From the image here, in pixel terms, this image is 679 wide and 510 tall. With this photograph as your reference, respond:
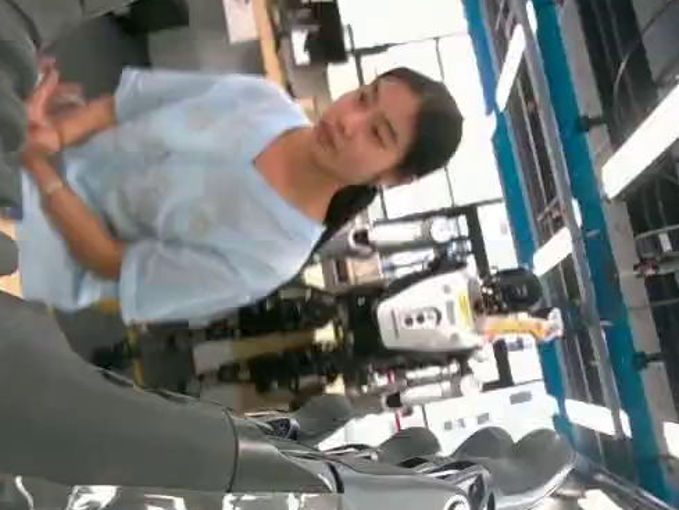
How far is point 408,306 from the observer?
1.930 m

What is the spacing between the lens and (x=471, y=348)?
76.07 inches

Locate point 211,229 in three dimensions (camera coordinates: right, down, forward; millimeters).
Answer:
(-213, -41, 1072)

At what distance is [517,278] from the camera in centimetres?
203.3

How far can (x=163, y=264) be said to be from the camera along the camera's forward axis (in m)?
1.109

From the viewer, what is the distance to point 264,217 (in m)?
1.052

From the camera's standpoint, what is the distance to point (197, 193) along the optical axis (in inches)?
42.59

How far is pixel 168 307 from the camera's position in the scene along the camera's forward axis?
112.1 centimetres

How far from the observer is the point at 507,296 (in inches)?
78.12

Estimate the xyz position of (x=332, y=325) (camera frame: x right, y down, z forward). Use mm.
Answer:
(-17, 248, 2109)

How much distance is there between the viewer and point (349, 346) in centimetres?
209.1

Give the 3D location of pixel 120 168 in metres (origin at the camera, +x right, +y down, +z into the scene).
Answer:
(-0.380, -0.150, 1.131)
